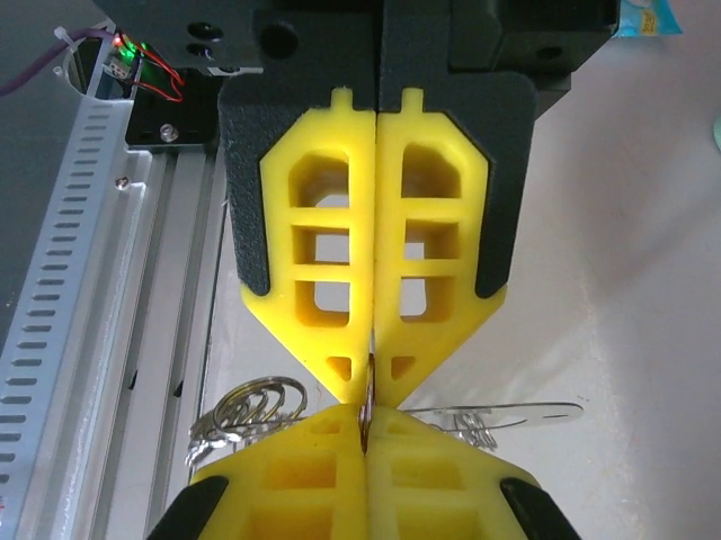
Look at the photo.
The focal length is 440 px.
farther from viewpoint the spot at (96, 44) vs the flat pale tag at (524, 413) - The spot at (96, 44).
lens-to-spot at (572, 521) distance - 23.5 cm.
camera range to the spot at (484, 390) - 26.3 cm.
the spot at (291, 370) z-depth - 27.0 cm.
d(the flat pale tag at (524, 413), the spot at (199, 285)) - 21.8 cm.
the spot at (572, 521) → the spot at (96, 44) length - 50.2 cm.
